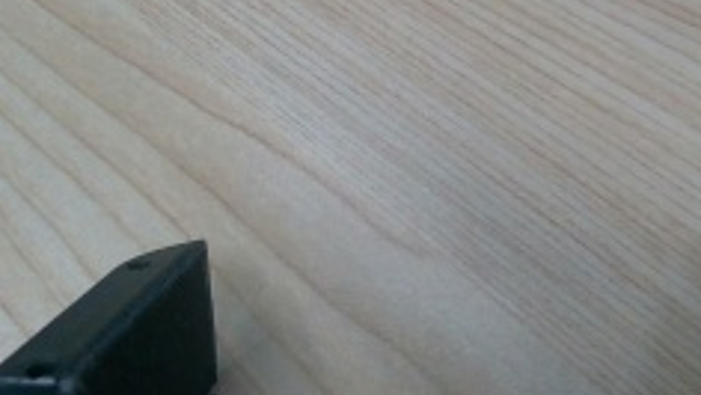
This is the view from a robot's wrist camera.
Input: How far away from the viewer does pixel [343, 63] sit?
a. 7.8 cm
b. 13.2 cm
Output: b
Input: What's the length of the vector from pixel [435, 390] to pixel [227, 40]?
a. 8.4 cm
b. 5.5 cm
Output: a
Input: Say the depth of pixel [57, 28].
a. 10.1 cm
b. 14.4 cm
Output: b
